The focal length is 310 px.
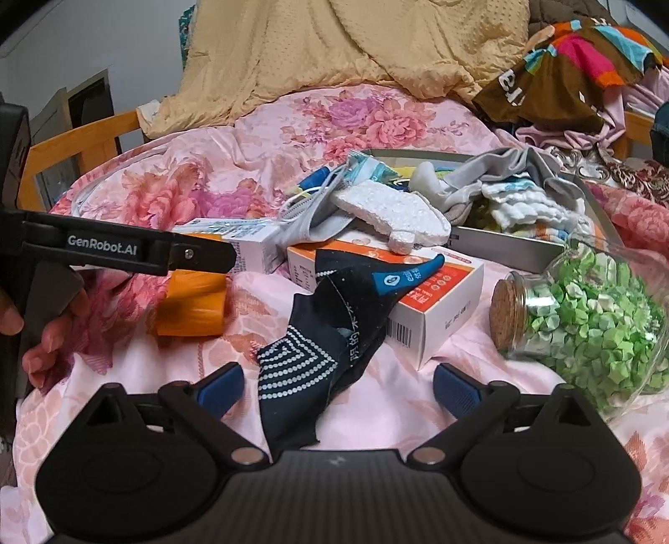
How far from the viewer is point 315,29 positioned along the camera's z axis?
716 mm

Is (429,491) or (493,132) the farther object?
(493,132)

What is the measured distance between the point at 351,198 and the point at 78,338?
0.239 m

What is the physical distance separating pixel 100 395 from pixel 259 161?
0.505m

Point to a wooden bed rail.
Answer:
(84,147)

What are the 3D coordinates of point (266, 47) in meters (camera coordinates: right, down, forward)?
(-0.222, -0.743, 0.714)

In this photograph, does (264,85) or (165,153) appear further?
(264,85)

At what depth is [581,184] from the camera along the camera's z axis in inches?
12.79

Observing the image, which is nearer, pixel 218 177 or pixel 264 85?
pixel 218 177

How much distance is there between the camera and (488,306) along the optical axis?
210 millimetres

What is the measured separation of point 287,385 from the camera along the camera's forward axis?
0.158 metres

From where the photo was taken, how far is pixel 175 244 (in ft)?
0.467

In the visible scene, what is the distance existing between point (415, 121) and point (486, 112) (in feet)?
0.563

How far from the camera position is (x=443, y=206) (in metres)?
0.268

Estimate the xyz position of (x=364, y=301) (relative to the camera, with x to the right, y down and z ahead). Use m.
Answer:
(0.015, 0.007, 0.182)

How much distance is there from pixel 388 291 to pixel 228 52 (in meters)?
1.129

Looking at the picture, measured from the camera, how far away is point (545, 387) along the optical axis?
0.150 m

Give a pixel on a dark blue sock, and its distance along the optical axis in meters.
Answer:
(322, 347), 0.182 meters

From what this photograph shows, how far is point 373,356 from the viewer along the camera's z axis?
0.182m
